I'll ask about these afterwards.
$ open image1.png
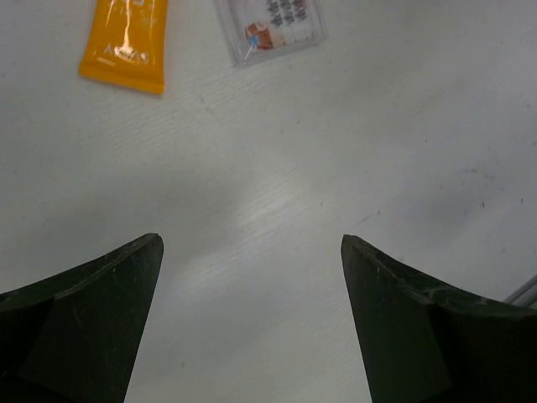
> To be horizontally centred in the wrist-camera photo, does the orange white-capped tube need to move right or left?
right
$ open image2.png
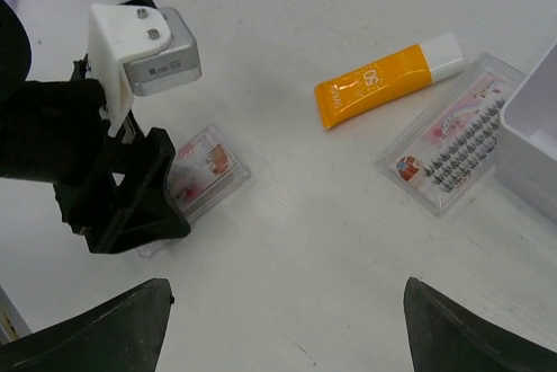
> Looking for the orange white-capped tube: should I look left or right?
right
